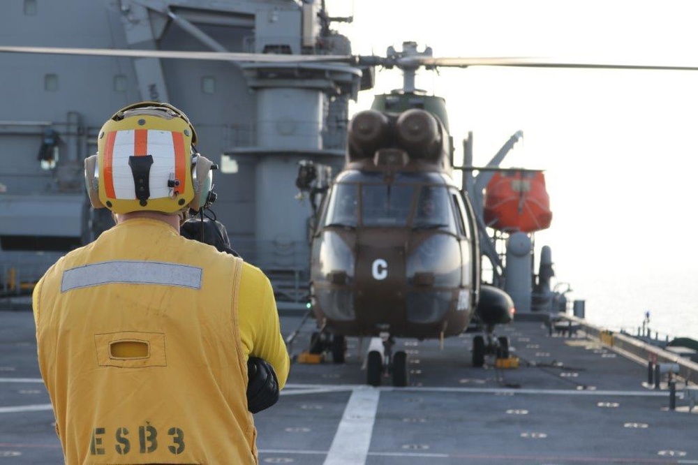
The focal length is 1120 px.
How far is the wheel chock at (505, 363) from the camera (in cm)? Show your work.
Edges: (495, 362), (519, 362)
Actual size ≈ 35.5 cm
Size in the image = 519 - 495 = 24 px
Depth = focal length · actual size / size in the image = 1120 · 35.5 / 24 = 1656.7 cm
